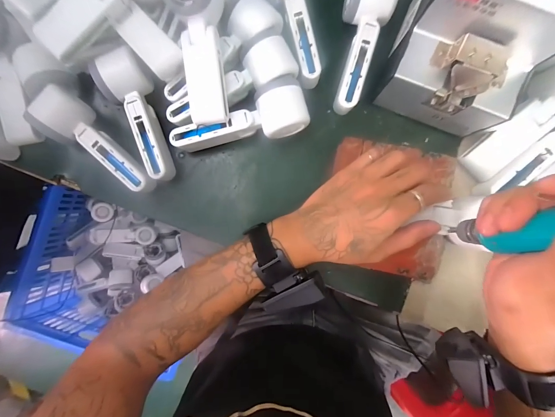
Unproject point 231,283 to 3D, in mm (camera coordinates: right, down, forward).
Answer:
(-47, 75, 280)

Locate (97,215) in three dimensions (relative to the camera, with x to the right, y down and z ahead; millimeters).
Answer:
(-489, 19, 735)

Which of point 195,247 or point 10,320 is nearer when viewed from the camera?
point 195,247

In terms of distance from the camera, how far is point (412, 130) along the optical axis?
1.172 ft

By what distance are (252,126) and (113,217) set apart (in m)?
0.599

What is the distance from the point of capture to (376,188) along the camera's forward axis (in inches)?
10.55

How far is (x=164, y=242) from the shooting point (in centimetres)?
80.9

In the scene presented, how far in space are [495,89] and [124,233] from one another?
2.655ft

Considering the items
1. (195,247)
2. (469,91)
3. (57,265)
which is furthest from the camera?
(57,265)

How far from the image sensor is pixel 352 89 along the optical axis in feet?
1.062

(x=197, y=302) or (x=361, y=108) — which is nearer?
(x=197, y=302)

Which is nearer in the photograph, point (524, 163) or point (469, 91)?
point (469, 91)

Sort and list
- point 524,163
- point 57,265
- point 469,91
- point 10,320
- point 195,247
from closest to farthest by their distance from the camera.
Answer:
point 469,91 → point 524,163 → point 195,247 → point 10,320 → point 57,265

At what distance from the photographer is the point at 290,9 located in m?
0.318

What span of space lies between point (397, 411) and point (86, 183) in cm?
122.0

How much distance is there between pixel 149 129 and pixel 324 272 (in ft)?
0.909

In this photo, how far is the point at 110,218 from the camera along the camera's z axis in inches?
29.02

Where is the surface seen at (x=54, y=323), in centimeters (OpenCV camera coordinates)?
(-56.2, 28.8, 68.7)

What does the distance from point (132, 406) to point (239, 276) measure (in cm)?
15.1

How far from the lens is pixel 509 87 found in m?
0.274

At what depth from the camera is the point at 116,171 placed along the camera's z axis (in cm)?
32.3

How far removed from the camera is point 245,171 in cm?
36.5

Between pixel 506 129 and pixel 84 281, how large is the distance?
950 millimetres
